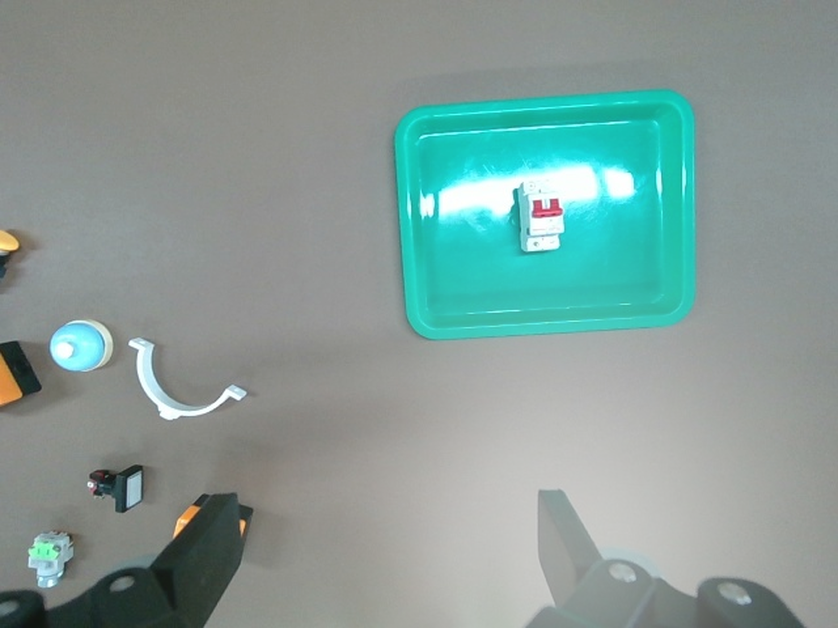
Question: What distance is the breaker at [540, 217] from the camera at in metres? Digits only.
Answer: 0.540

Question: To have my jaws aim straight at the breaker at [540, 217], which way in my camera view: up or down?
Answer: up

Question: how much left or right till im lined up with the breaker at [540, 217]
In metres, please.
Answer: 0.140 to the right

